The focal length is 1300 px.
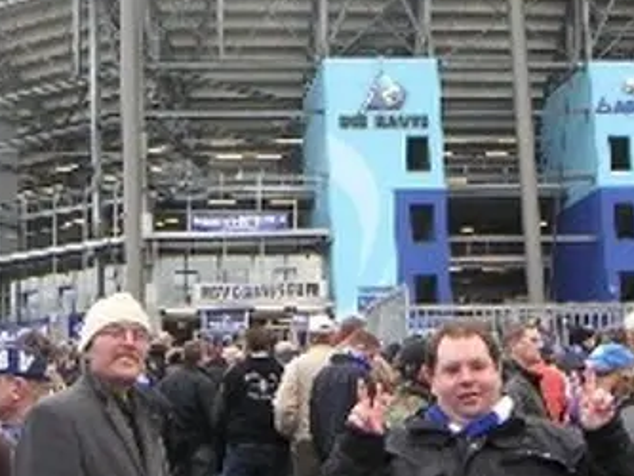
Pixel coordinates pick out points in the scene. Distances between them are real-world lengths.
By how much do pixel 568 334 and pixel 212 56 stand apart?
1734 centimetres

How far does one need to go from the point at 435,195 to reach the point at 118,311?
999 inches

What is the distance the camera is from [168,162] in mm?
32245

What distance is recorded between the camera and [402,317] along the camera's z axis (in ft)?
48.4

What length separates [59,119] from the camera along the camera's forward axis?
32.9 m

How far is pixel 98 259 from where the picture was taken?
2938 cm

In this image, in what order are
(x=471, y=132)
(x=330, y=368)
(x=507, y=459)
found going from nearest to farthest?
(x=507, y=459), (x=330, y=368), (x=471, y=132)

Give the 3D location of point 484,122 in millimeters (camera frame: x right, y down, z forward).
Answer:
(4292, -2951, 33393)

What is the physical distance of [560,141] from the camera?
31772 millimetres

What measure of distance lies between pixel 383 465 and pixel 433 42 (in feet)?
94.9

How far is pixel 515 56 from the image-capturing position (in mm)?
28932

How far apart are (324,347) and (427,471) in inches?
224

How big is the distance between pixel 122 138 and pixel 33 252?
14.3ft

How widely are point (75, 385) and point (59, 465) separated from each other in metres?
0.32

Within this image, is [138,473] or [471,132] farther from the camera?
[471,132]

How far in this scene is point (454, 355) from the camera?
10.4 feet

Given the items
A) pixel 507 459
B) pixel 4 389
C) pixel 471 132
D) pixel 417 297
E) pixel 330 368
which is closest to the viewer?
pixel 507 459

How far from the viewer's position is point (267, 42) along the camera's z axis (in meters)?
31.3

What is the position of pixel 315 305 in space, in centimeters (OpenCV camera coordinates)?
(-4, 146, 2803)

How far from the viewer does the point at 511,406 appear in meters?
3.20

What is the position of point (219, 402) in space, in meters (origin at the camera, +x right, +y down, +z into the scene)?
(-0.70, 1.19, 9.36)

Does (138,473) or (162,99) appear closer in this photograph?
(138,473)

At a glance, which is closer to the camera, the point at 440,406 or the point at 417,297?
the point at 440,406
